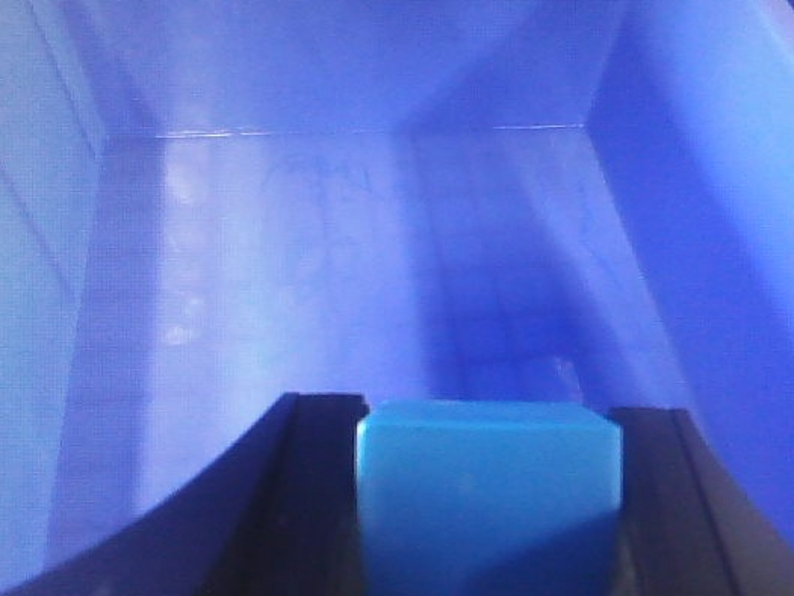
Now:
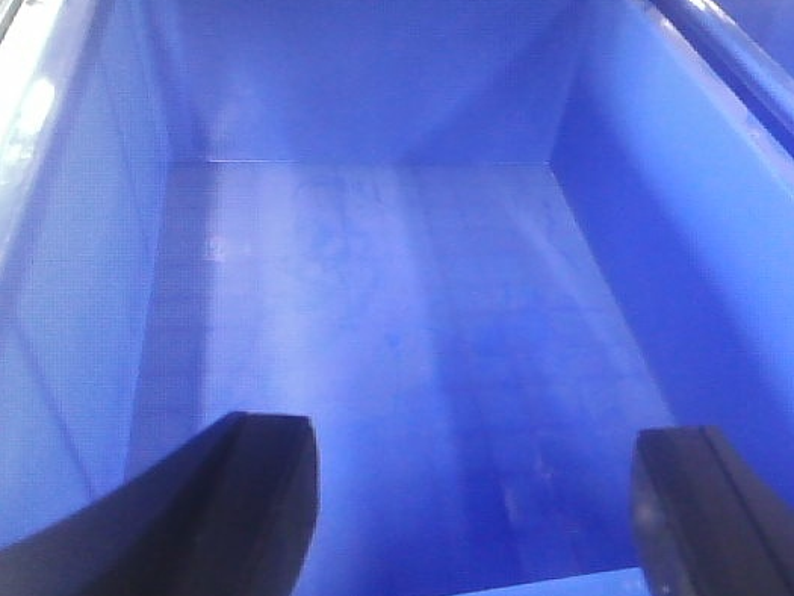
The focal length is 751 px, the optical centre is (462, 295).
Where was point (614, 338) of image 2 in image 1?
[665, 388]
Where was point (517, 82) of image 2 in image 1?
[546, 30]
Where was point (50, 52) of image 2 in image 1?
out of view
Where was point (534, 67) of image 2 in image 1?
[569, 11]
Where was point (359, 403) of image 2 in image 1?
hidden
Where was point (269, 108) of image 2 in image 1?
[224, 74]
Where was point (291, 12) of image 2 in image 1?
out of view
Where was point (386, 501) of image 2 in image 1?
out of view
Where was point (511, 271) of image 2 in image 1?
[536, 290]
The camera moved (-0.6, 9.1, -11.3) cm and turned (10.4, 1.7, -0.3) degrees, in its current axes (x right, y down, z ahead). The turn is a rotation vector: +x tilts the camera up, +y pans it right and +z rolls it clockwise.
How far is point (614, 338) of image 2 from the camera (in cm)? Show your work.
In image 1: (665, 388)
Lens distortion: small
With the camera's turn undone = (665, 388) rotated by (-10.4, -1.7, 0.3) degrees = (648, 531)
Parallax in y = 531 - 338 = 193 px
Pixels from centre = 531 - 295 = 236 px
Depth = (focal length × move down - pixels from centre × move ahead) / parallax = (751 × 9.1 - 236 × (-11.3)) / 193 = (6834.1 - (-2666.8)) / 193 = 9500.9 / 193 = 49.2 cm
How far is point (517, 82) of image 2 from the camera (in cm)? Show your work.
In image 1: (546, 30)
Lens distortion: small
With the camera's turn undone = (546, 30) rotated by (-10.4, -1.7, 0.3) degrees = (521, 176)
Parallax in y = 176 - 82 = 94 px
Pixels from centre = 176 - 295 = -119 px
Depth = (focal length × move down - pixels from centre × move ahead) / parallax = (751 × 9.1 - (-119) × (-11.3)) / 94 = (6834.1 - 1344.7) / 94 = 5489.4 / 94 = 58.4 cm
